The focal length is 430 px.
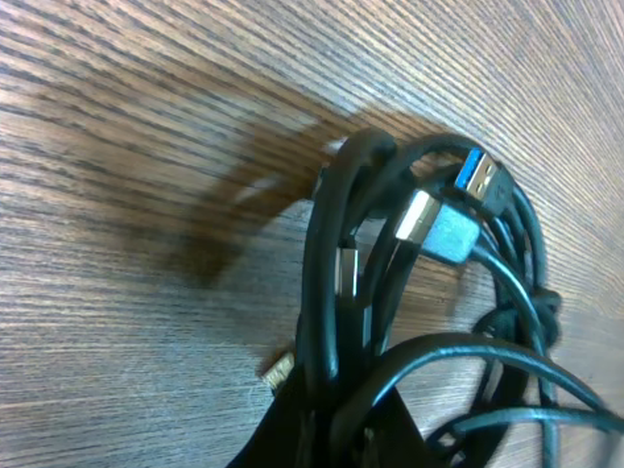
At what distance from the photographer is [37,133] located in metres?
0.08

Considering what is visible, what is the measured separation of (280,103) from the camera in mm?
106

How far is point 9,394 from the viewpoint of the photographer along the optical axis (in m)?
0.10

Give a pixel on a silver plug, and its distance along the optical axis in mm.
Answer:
(438, 234), 107 mm

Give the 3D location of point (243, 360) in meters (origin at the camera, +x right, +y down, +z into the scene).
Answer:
(-0.020, 0.038, 0.130)

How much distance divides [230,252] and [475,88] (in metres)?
0.10

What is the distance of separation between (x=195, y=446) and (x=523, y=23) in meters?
0.18

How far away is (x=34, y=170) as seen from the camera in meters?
0.08

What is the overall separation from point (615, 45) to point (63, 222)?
0.769 feet

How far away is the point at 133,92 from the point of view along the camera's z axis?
87 mm

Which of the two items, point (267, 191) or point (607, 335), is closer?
point (267, 191)

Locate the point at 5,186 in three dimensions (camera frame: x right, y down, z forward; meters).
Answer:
(-0.056, -0.009, 0.081)

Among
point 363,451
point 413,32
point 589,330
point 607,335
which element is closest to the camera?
point 363,451

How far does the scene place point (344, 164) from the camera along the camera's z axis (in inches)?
3.85

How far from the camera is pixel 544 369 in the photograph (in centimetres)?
12.5

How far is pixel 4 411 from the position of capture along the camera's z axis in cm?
9.6

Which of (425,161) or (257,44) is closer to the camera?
(257,44)

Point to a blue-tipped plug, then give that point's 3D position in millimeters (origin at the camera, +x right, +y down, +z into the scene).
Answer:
[480,175], at (52, -18, 129)
